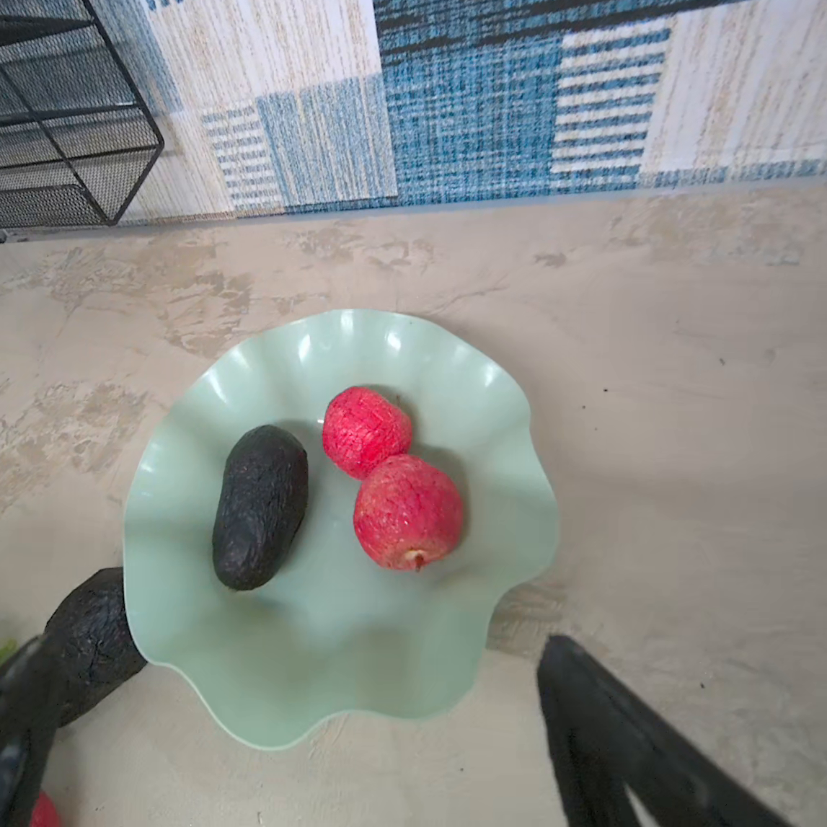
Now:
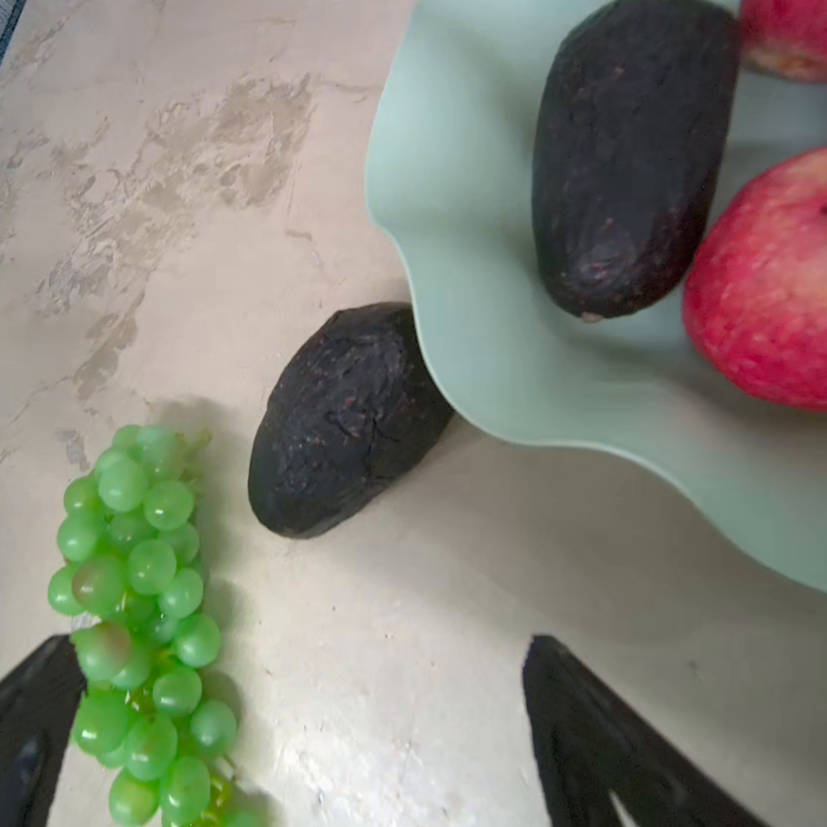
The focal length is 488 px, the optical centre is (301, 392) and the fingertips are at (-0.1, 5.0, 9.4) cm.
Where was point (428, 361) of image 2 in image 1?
[127, 611]
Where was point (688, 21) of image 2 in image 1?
[277, 451]
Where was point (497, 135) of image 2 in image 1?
[209, 476]
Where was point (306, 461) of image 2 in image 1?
[56, 666]
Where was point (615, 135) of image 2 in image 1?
[239, 500]
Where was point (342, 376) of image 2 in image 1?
[83, 615]
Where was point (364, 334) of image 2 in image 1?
[102, 589]
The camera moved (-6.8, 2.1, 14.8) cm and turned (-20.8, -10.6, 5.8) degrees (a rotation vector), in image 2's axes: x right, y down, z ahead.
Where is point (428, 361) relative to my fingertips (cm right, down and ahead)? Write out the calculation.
Match in image 1: (127, 611)
Lens distortion: small
Corrected for the turn = (127, 611) rotated by (20.8, 10.6, -5.8) degrees = (246, 426)
Shift in x = 246 - 428 = -182 px
Pixels from centre = 246 - 301 = -55 px
Depth = (focal length × move right - pixels from centre × move ahead) / shift = (488 × (-6.8) - (-55) × 14.8) / (-182) = (-3318.4 - (-814)) / (-182) = -2504.4 / (-182) = 13.8 cm
Right of the camera = (x - centre x) × depth / focal length = (428 - 301) × 13.8 / 488 = 3.6 cm
Down from the camera = (y - centre y) × depth / focal length = (361 - 392) × 13.8 / 488 = -0.9 cm
Offset = (right, down, depth) - fingertips = (3.6, -0.9, 13.8) - (-0.1, 5.0, 9.4) = (3.7, -5.9, 4.4) cm
Is that point where the fingertips would close? no
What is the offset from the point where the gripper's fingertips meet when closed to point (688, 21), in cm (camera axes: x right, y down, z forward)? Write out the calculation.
Match in image 1: (277, 451)
Lens distortion: small
Corrected for the turn = (277, 451) rotated by (20.8, 10.6, -5.8) degrees = (366, 268)
Shift in x = 366 - 688 = -322 px
Pixels from centre = 366 - 301 = 65 px
Depth = (focal length × move right - pixels from centre × move ahead) / shift = (488 × (-6.8) - 65 × 14.8) / (-322) = (-3318.4 - 962) / (-322) = -4280.4 / (-322) = 13.3 cm
Right of the camera ≈ 10.6 cm
Down from the camera ≈ -9.5 cm
Offset = (right, down, depth) - fingertips = (10.6, -9.5, 13.3) - (-0.1, 5.0, 9.4) = (10.7, -14.5, 3.9) cm
Is that point where the fingertips would close? no
